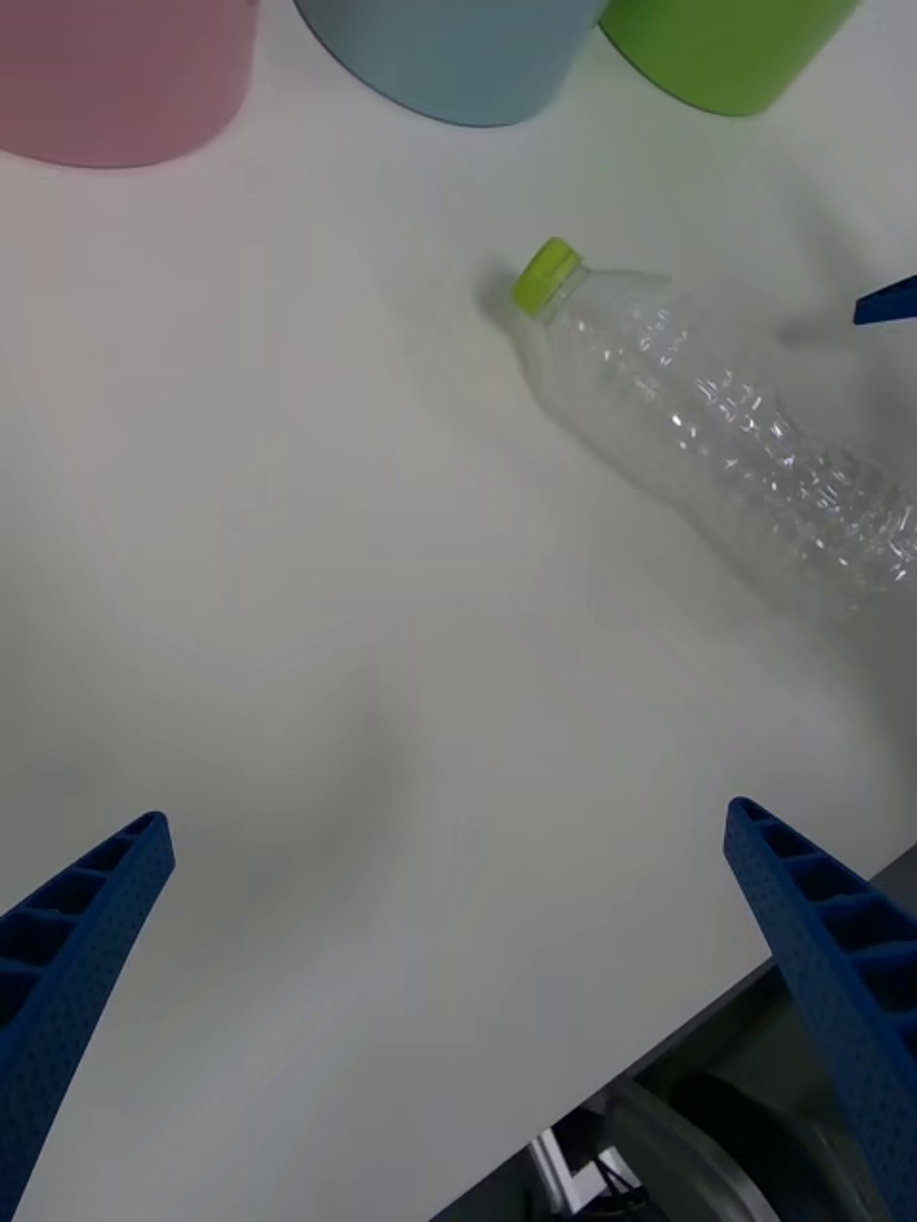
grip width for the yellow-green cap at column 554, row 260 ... 0.015 metres
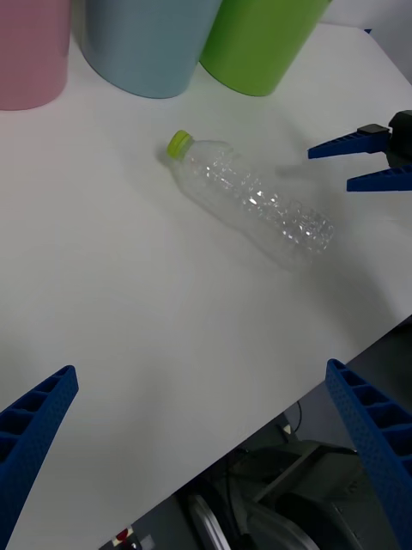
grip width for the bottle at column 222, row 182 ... 0.067 metres
